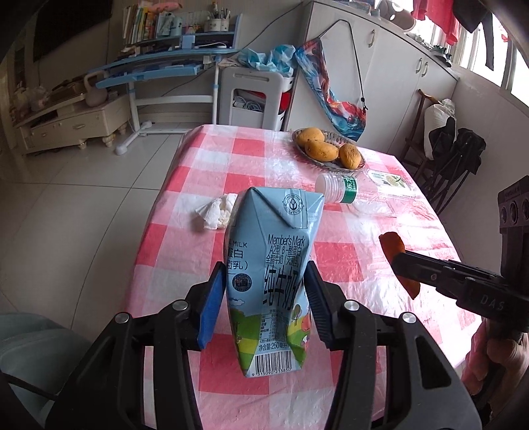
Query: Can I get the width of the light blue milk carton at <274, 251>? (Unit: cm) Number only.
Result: 4.2
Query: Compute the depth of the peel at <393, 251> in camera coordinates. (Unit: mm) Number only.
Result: 137
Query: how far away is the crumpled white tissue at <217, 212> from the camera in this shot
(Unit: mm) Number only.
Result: 218
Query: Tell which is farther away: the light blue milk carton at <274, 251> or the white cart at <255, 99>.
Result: white cart
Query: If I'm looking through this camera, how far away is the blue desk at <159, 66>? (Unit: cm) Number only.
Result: 65.2
